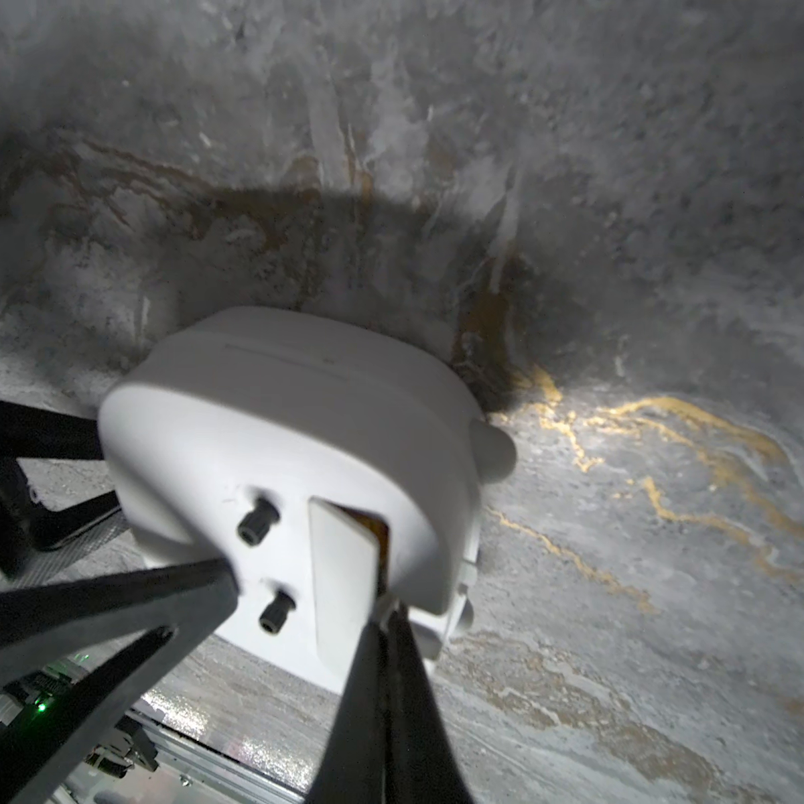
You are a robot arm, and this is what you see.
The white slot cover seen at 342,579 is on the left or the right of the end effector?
left

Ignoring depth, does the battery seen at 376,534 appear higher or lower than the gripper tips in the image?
higher

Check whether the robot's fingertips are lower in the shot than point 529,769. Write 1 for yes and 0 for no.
0

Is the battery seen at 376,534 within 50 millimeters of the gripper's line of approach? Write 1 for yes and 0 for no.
1

